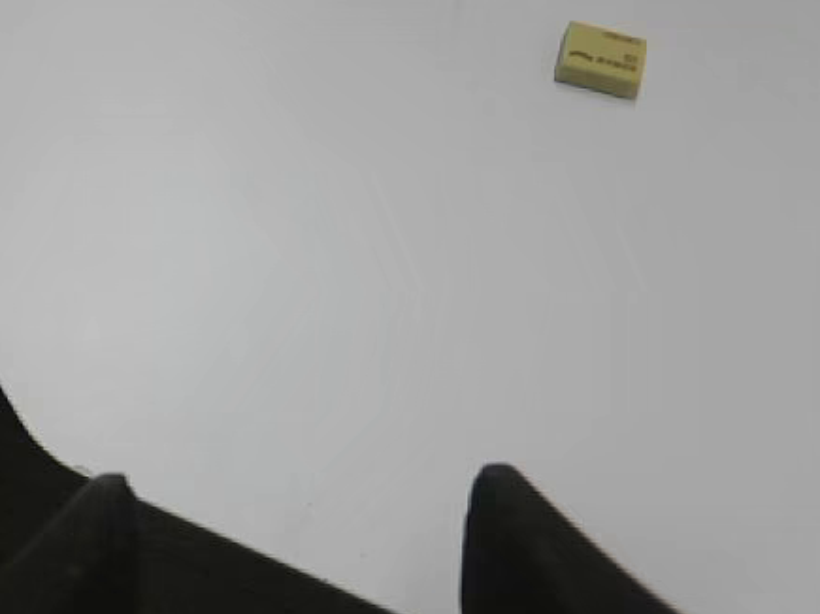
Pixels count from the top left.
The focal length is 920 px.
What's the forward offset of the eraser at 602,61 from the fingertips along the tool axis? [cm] 27.1 cm forward.
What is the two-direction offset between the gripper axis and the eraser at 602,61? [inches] Shift 4.7 in to the right and 1.0 in up.
